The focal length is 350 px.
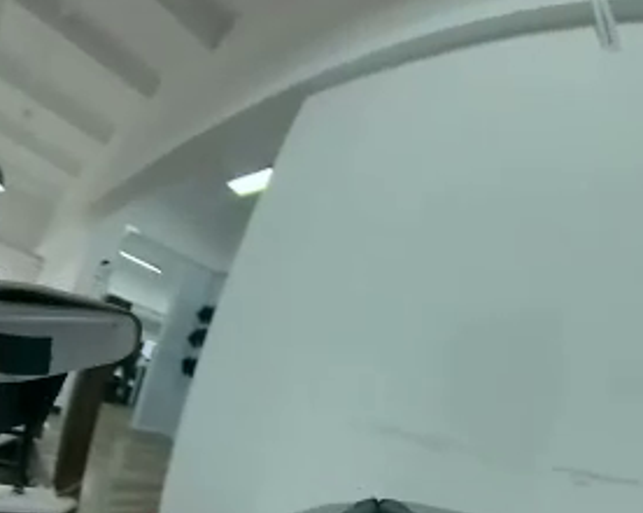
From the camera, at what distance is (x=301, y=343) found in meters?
0.785

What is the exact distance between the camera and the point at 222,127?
174.7cm

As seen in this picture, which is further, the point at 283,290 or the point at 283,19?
the point at 283,19

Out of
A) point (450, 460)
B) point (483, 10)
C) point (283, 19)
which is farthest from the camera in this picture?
point (283, 19)

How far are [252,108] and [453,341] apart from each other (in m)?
1.384

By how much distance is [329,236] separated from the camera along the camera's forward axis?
900 mm

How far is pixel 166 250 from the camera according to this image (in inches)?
178.85

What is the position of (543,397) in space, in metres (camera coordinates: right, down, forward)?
(0.330, 0.201, 0.425)

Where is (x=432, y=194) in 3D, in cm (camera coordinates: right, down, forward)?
(24.0, -14.2, 76.1)

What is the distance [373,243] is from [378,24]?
3.154ft

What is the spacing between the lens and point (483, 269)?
0.598m

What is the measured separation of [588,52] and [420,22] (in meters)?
0.557

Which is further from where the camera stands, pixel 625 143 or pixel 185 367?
pixel 185 367

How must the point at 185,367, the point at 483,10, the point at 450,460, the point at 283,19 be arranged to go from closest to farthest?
the point at 450,460 < the point at 483,10 < the point at 283,19 < the point at 185,367

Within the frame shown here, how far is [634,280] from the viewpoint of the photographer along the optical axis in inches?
16.45

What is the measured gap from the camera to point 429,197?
0.762 m

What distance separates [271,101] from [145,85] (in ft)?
8.872

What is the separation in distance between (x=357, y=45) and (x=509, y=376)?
123.9cm

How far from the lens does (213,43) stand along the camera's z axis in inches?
111.12

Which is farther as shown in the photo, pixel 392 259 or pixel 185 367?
pixel 185 367

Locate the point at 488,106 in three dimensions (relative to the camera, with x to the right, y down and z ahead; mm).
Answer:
(389, -383, 792)

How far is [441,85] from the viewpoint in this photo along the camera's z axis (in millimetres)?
937

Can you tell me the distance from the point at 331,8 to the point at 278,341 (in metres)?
1.689
